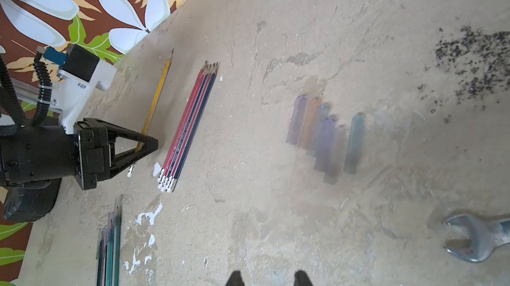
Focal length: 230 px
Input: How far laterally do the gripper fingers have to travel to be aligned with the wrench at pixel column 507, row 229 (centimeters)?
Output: right 14.1
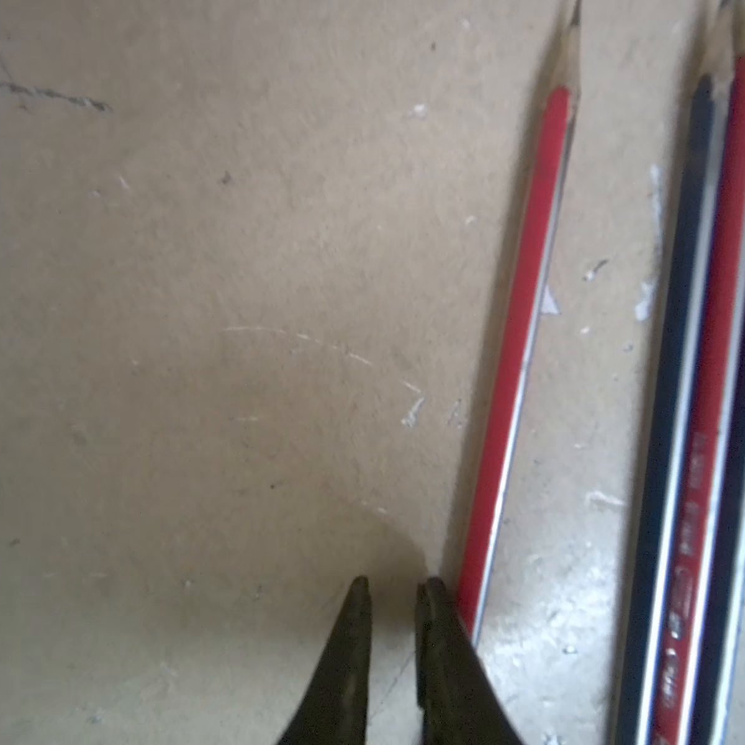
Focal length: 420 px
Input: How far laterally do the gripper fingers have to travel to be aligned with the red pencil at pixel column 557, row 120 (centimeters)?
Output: right 3.4
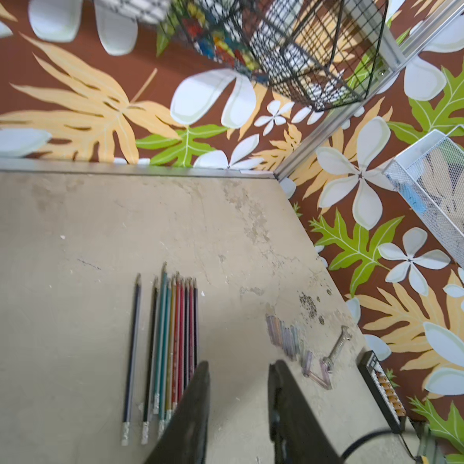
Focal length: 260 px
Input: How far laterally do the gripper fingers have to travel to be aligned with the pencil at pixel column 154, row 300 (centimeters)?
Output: left 12.5
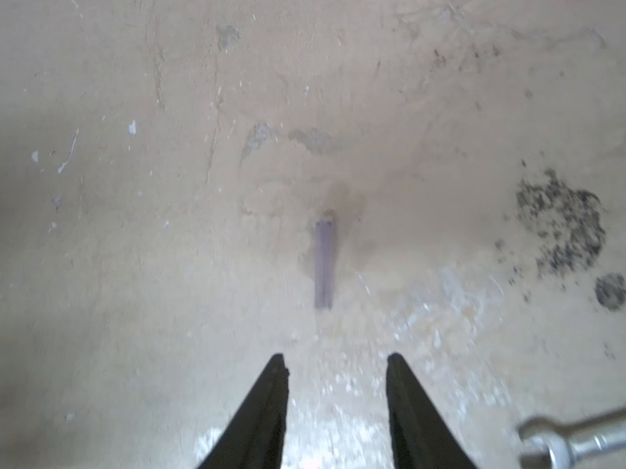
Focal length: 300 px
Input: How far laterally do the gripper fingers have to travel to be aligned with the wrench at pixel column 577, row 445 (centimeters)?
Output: right 12.8
